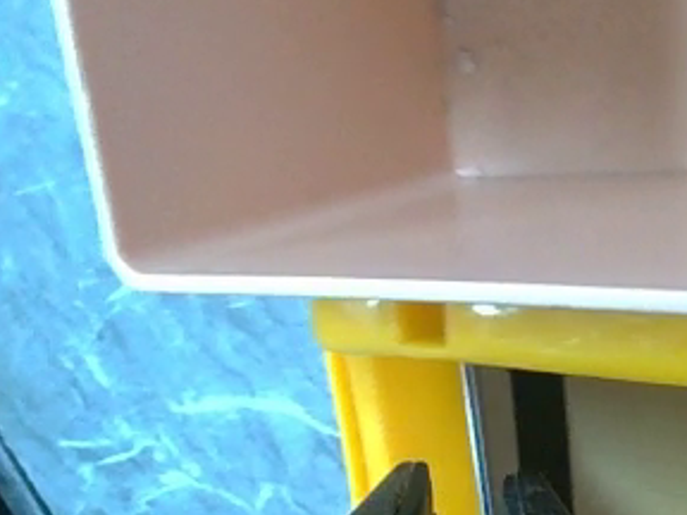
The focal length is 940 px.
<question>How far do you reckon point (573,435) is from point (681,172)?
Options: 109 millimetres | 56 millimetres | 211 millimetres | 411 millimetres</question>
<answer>56 millimetres</answer>
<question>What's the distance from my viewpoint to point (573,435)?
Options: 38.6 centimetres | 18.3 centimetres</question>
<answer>18.3 centimetres</answer>
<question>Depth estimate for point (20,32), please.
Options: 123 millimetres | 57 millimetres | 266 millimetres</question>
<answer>266 millimetres</answer>
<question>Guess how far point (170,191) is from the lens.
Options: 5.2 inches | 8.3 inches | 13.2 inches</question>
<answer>5.2 inches</answer>
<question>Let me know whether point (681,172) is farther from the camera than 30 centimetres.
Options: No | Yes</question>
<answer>No</answer>
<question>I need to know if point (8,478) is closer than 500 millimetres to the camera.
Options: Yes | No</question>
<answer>Yes</answer>
